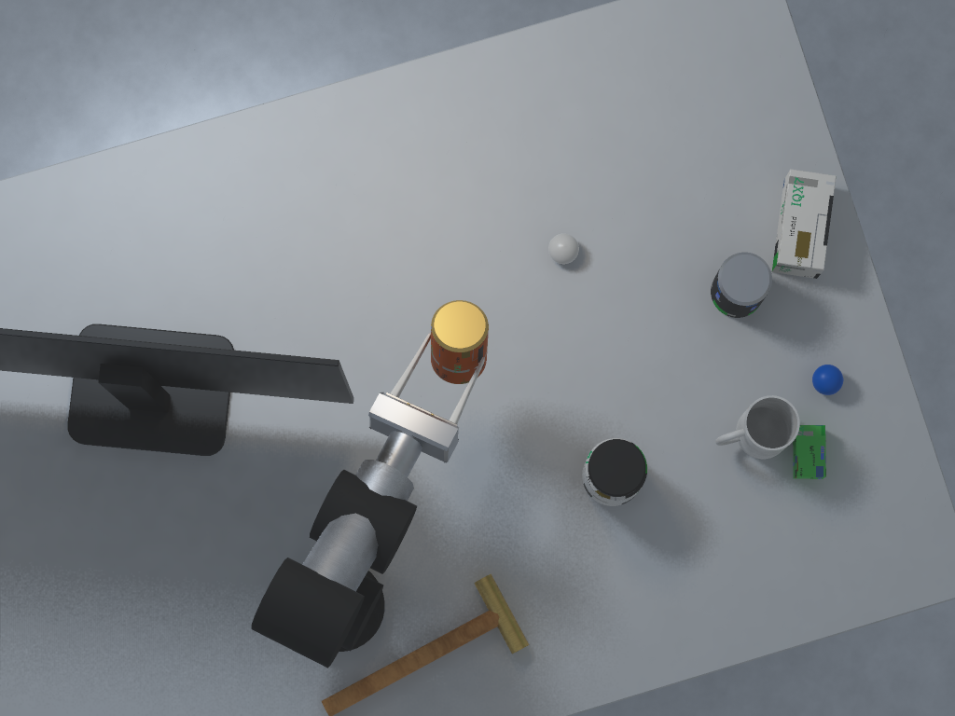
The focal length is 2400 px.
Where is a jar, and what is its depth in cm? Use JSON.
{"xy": [615, 472], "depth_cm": 320.4}
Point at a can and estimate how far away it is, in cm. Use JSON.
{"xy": [740, 284], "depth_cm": 325.4}
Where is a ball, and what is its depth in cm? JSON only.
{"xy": [563, 248], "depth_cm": 333.0}
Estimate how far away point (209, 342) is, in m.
3.344
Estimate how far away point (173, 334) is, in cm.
334.5
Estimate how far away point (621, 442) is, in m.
3.210
